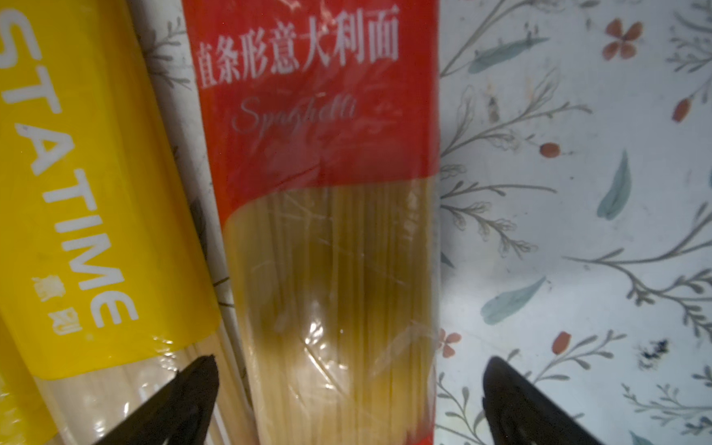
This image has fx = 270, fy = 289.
**Question:** quick check: the red bag at (329, 191) or the spot at pixel (541, 364) closer to cam?
**Answer:** the red bag at (329, 191)

**Question:** So which is further, the spot at pixel (651, 412) or the spot at pixel (476, 176)?
**Answer:** My answer is the spot at pixel (651, 412).

**Question:** From the camera, how far is the spot at pixel (662, 73)? Roughly is fine.
**Answer:** Its depth is about 0.10 meters.

**Question:** Of the spot at pixel (391, 163) and the spot at pixel (157, 321), which lies nearer to the camera?
**Answer:** It's the spot at pixel (391, 163).

